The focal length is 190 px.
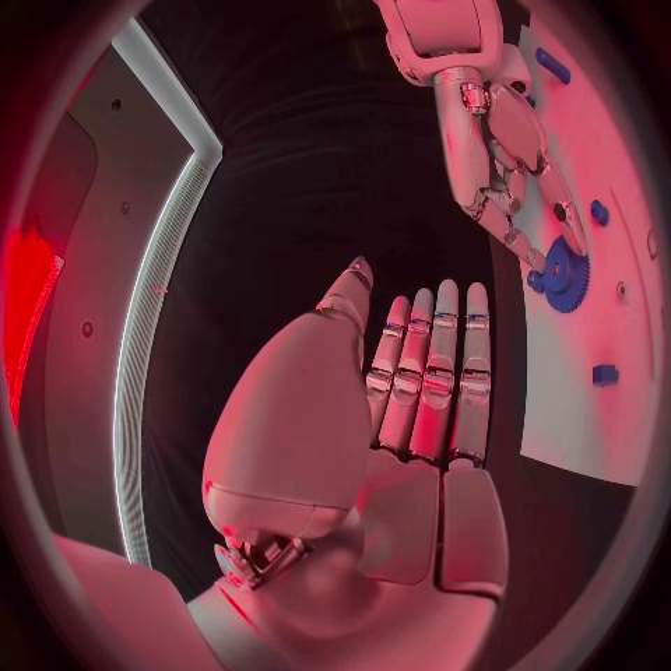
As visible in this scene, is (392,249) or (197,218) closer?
(392,249)

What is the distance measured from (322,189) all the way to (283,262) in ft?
1.032

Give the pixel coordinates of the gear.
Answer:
(566, 273)

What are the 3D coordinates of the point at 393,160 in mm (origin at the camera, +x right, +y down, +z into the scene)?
(239, -616, 672)

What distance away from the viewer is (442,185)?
0.595 meters

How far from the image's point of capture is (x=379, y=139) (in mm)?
713

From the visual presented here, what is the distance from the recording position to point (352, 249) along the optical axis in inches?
25.34

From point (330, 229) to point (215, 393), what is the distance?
69.8 cm

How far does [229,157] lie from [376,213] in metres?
1.242

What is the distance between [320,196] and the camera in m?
0.727

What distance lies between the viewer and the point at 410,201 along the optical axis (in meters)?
0.619

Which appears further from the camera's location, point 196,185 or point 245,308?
point 196,185

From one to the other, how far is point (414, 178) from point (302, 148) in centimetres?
61.5

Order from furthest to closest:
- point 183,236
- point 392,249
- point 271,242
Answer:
1. point 183,236
2. point 271,242
3. point 392,249

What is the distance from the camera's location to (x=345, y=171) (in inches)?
28.44

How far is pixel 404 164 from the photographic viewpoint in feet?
2.147

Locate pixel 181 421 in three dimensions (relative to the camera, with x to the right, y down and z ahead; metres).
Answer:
(-0.762, 0.325, 0.707)

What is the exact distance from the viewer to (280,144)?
0.893m
